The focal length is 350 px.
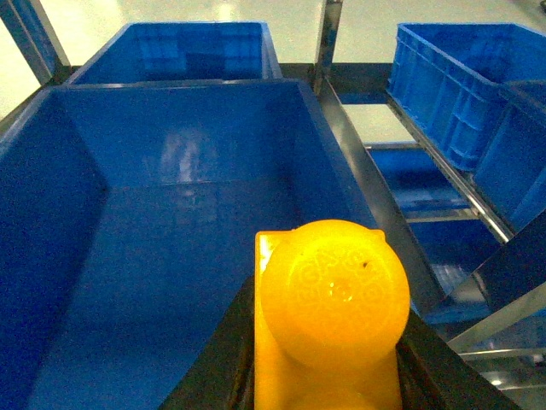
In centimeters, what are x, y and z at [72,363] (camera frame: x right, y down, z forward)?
(-21.5, 15.6, 35.9)

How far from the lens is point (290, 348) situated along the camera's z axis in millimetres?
63

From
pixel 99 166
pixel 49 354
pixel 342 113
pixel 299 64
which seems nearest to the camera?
pixel 49 354

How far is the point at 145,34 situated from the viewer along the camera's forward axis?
31.86 inches

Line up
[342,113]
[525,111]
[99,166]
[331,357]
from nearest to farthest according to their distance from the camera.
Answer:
1. [331,357]
2. [525,111]
3. [99,166]
4. [342,113]

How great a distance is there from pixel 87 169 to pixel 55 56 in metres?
0.485

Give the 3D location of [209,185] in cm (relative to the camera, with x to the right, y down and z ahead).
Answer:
(-11.3, -4.7, 56.9)

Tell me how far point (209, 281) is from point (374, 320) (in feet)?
1.300

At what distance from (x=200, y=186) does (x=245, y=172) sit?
76 mm

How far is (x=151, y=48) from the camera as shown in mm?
826

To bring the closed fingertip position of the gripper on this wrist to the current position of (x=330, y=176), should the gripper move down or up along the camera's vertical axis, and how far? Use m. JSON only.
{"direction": "up", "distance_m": 0.061}

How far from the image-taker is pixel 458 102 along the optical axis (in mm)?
608

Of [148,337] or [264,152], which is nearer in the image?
[148,337]

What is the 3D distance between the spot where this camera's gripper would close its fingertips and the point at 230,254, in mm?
379

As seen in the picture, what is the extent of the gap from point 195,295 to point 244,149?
0.239 m

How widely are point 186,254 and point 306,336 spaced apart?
1.410ft

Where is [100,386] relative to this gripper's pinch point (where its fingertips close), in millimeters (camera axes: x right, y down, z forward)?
(-186, 150, 244)

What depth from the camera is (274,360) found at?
6.9 cm

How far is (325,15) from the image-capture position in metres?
0.753

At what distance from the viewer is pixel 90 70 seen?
1.887 ft

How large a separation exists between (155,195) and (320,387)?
1.742ft

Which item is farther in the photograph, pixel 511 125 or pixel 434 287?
pixel 511 125

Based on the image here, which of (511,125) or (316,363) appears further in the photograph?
(511,125)

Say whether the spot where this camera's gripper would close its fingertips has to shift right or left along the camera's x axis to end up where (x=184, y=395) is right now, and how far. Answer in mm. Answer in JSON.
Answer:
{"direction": "left", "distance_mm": 25}

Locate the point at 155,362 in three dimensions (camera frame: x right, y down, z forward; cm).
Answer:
(-12.9, 15.7, 36.3)

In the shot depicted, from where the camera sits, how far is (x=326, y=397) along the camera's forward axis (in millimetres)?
66

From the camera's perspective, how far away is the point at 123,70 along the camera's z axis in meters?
0.714
